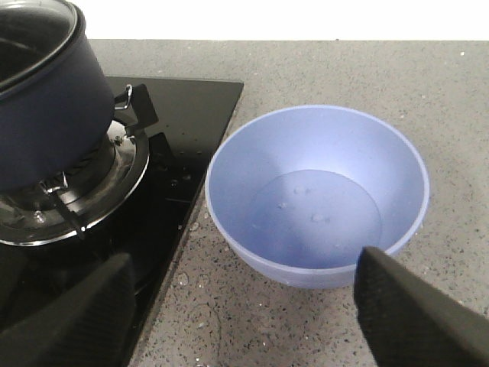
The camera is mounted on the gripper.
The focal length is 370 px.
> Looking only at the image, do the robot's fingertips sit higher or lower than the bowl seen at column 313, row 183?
lower
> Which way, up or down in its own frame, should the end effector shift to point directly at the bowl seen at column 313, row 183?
down
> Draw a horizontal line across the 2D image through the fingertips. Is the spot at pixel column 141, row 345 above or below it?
below
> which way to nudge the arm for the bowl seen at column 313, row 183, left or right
right
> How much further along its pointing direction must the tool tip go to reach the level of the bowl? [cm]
20.6
